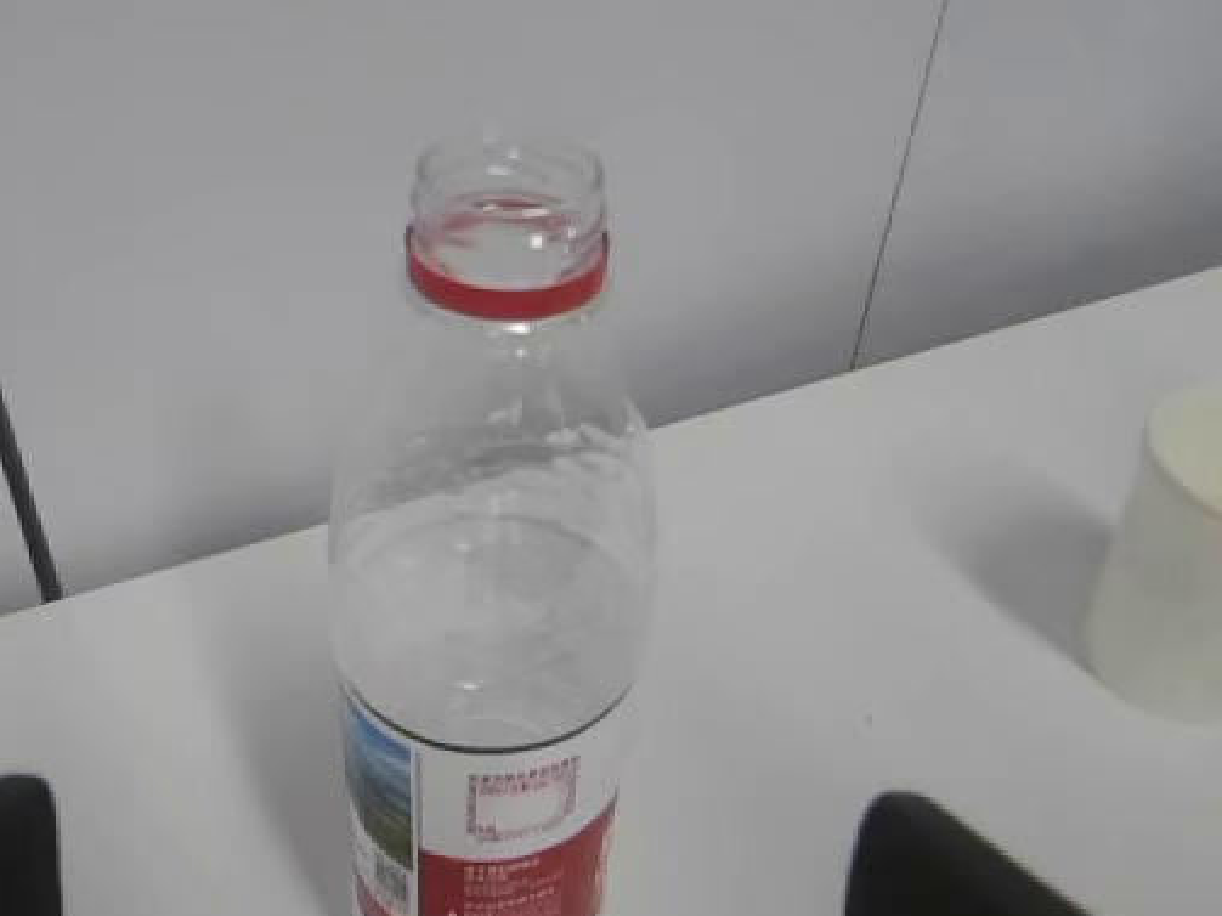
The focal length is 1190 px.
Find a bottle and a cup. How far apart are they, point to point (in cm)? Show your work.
Bottle: at (494, 686), depth ≈ 21.5 cm
Cup: at (1162, 577), depth ≈ 35.7 cm
Difference in the image plane ≈ 20.4 cm
Depth difference = 35.7 - 21.5 = 14.2 cm
Straight-line distance = √(difference in the image plane² + depth difference²) = √(20.4² + 14.2²) = 24.9 cm
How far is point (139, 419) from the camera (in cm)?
41.5
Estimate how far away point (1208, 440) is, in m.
0.350
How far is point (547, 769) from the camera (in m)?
0.227
